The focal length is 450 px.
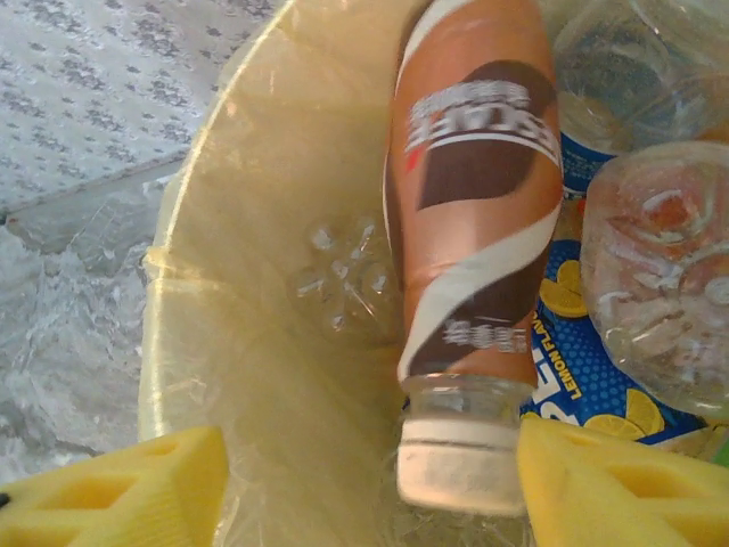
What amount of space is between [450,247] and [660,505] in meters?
0.073

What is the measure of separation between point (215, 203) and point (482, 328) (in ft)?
0.358

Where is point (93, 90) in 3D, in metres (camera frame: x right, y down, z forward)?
(-0.314, -0.212, 0.508)

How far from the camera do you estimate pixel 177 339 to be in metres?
0.148

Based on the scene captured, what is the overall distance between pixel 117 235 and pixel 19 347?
0.260m

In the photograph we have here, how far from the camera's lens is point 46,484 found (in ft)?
0.220

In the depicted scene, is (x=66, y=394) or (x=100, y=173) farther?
(x=100, y=173)

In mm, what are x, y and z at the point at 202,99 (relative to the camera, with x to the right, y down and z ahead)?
(-195, -208, 527)

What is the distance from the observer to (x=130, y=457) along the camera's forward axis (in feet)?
0.247

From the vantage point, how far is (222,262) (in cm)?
17.0

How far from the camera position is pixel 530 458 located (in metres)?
0.089

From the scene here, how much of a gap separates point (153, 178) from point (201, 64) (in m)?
0.244

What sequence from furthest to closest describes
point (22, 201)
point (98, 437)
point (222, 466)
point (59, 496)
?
point (22, 201), point (98, 437), point (222, 466), point (59, 496)

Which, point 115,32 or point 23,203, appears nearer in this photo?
point 115,32

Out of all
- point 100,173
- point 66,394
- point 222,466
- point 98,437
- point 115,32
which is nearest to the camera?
point 222,466

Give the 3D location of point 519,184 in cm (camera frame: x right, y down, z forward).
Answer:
(4.1, -2.4, 11.9)

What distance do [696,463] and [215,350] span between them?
0.135 meters

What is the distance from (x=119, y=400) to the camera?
578 mm

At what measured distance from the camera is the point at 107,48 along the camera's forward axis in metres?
0.447

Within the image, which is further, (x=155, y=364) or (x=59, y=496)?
(x=155, y=364)

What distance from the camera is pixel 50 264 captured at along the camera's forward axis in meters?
0.720

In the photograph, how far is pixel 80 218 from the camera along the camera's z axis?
0.713 metres
